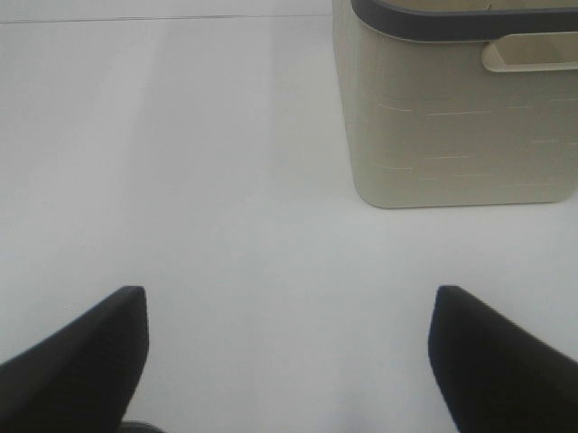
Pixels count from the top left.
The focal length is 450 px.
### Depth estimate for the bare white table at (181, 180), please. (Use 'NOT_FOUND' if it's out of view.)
19.8in

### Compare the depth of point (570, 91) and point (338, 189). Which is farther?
point (338, 189)

